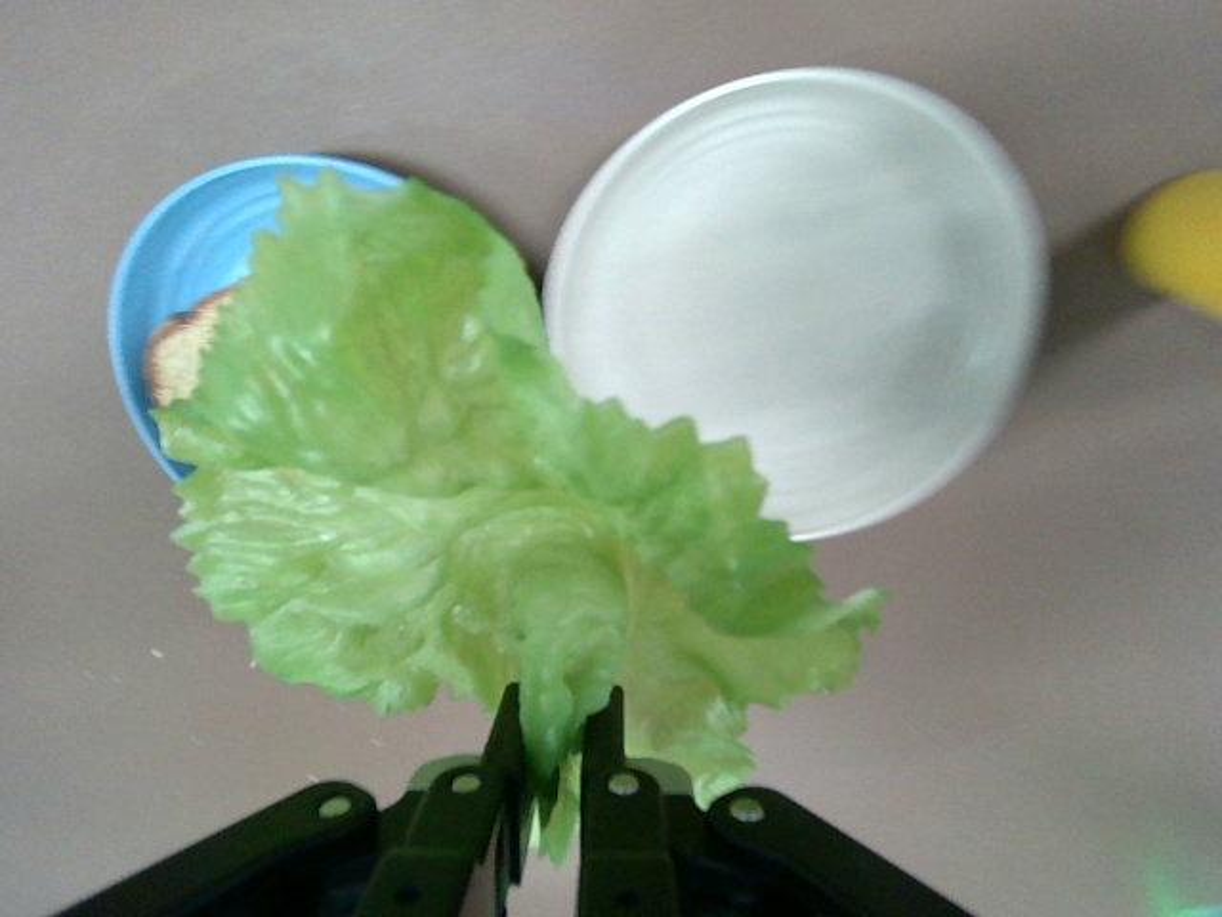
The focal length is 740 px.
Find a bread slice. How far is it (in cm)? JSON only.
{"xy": [176, 348], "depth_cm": 32.8}
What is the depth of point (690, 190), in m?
0.30
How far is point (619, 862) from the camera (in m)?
0.09
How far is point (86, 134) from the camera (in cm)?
31.4
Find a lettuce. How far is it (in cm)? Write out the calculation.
Pixel: (417, 516)
Opposite edges: (222, 313), (749, 766)
Size in the image = sqrt((749 - 222)^2 + (766 - 313)^2) = 695 px
Physical size: about 14.7 cm
Depth = focal length * physical size / size in the image = 740 * 14.7 / 695 = 15.7 cm
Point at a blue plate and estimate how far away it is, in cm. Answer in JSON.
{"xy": [188, 249], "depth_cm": 32.2}
